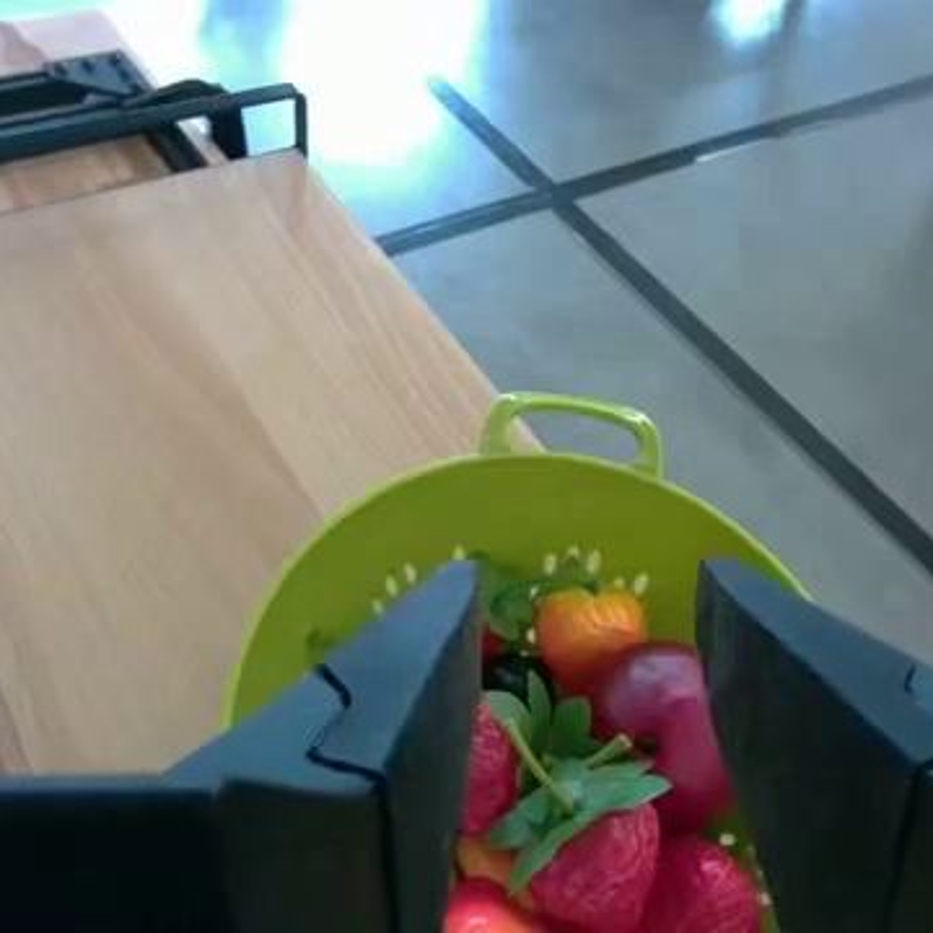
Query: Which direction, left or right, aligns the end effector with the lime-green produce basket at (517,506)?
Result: Hmm, left.
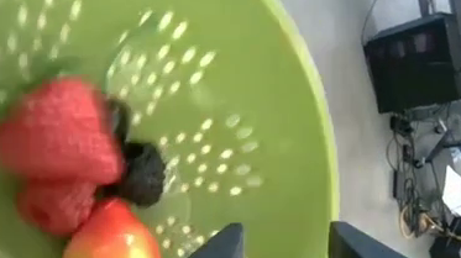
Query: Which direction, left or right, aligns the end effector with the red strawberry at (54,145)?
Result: Hmm, left.
